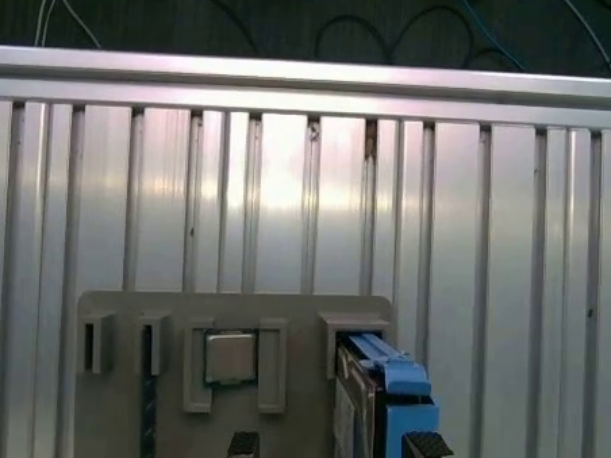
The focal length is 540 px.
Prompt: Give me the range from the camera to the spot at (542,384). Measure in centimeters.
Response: Roughly 36.9 centimetres

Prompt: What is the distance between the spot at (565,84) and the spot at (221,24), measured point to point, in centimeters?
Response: Roughly 98.3 centimetres

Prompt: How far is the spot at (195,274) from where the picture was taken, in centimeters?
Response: Roughly 36.2 centimetres

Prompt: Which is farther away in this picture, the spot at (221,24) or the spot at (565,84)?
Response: The spot at (221,24)

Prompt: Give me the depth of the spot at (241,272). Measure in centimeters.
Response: Roughly 36.2 centimetres

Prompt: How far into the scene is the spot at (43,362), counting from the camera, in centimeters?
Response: Roughly 35.1 centimetres

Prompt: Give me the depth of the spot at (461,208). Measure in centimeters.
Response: Roughly 37.4 centimetres

